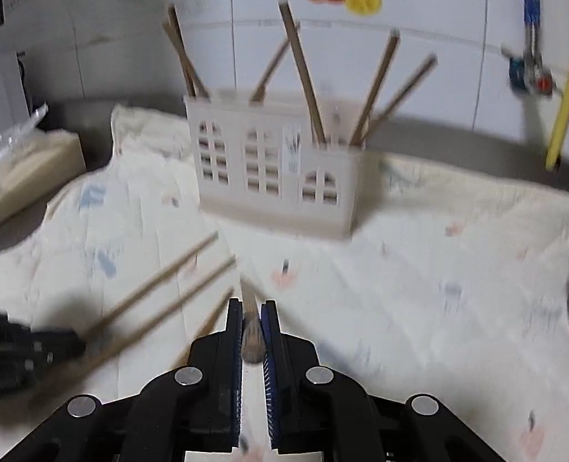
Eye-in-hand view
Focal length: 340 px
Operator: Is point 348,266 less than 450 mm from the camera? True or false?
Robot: true
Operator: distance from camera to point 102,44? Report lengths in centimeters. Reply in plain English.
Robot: Seen from the camera, point 102,44 lies at a depth of 47 cm.
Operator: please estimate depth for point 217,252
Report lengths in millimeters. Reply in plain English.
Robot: In camera coordinates, point 217,252 has a depth of 356 mm.
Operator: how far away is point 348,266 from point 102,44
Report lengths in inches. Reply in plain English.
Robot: Point 102,44 and point 348,266 sit about 21 in from each other.
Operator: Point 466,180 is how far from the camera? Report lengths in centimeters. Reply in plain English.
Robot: Relative to the camera, point 466,180 sits at a depth of 39 cm.
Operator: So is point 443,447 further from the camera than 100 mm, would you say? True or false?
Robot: false
